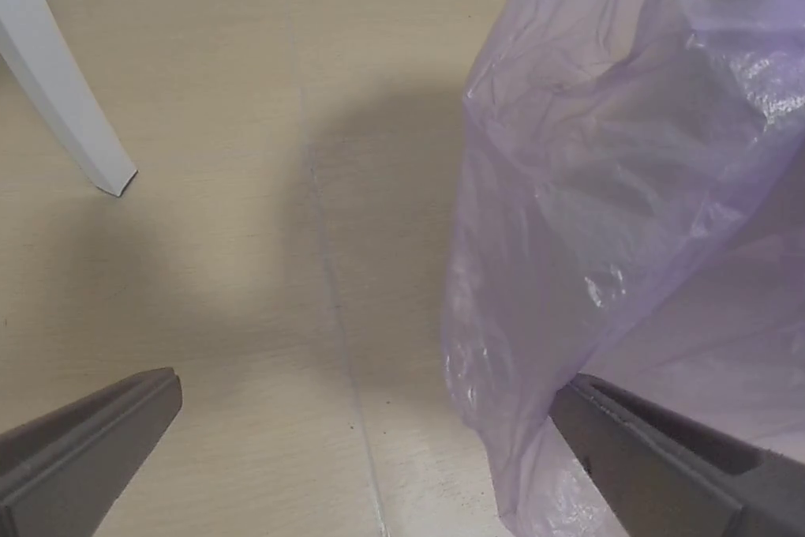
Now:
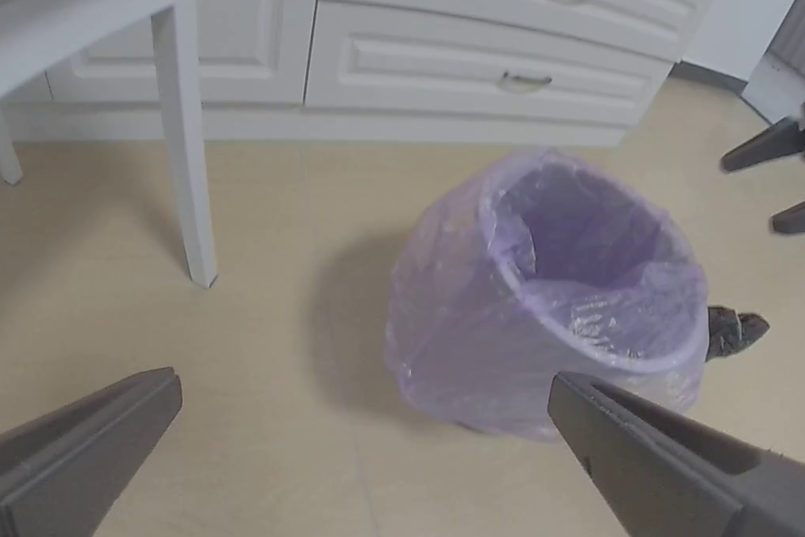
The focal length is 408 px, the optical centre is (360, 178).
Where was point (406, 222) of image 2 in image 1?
[452, 75]
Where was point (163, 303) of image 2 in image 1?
[51, 228]
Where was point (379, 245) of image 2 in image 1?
[409, 110]
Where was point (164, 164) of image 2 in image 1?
[81, 16]
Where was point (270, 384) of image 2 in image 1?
[217, 369]
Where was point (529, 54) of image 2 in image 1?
out of view
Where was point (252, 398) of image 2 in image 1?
[186, 395]
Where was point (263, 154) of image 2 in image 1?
out of view
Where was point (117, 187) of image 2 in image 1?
hidden
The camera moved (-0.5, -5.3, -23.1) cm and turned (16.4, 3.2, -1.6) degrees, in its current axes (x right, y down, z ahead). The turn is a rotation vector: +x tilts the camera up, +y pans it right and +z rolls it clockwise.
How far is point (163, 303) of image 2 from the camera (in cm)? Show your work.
In image 1: (51, 228)
Lens distortion: too large to triangulate
Depth by eye: about 45.3 cm
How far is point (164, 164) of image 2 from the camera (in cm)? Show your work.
In image 1: (81, 16)
Lens distortion: too large to triangulate
Depth by eye: about 62.3 cm
